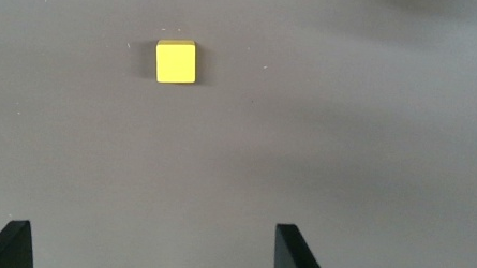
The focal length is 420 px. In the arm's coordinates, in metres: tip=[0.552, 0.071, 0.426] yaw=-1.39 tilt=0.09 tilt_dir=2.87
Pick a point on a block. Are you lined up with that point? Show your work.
Block: pixel (176, 55)
Going straight down, the gripper lands at: (185, 71)
Error right in the image ≈ -0.012 m
Error up in the image ≈ 0.020 m
Image right, in the arm's axes = (cos(yaw), sin(yaw)) = (cos(-1.39), sin(-1.39)) = (0.180, -0.984)
Image up, in the arm's axes = (-sin(yaw), cos(yaw)) = (0.984, 0.180)
Move = error right × image right + error up × image up = -0.012 × (0.180, -0.984) + 0.020 × (0.984, 0.180) = (0.018, 0.015) m
Target = tip + move = (0.552, 0.071) + (0.018, 0.015) = (0.570, 0.086) m
Distance to move = √(0.018² + 0.015²) = 0.023 m
Lined up (within 0.02 m)? 0.023 ≥ 0.02, so no
